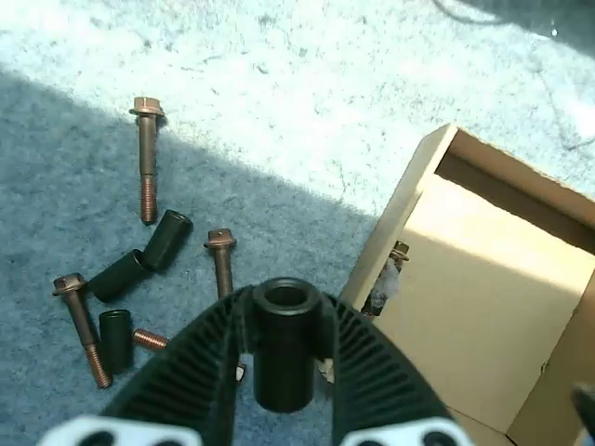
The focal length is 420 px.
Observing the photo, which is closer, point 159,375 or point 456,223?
point 159,375

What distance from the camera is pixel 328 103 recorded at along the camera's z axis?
0.270m

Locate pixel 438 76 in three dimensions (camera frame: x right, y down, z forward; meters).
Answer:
(0.084, -0.095, 0.272)

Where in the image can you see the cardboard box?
(483, 307)

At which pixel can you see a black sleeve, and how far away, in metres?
(282, 339), 0.113 metres

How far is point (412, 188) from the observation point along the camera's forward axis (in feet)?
0.763

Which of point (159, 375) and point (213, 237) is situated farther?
point (213, 237)

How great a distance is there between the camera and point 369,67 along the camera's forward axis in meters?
0.269

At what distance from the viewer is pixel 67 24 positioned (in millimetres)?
259

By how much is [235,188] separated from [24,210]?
133mm

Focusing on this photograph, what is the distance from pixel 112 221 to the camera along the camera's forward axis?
0.268 m

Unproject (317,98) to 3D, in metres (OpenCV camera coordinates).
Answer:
(0.006, -0.081, 0.269)

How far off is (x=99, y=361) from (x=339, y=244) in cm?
16.9

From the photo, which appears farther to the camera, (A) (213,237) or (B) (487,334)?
(B) (487,334)

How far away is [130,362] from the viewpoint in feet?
0.874

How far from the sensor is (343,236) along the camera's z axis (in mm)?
275

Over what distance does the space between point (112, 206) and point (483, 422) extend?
283mm

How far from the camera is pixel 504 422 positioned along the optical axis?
0.285m

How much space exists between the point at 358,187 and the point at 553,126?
0.135m
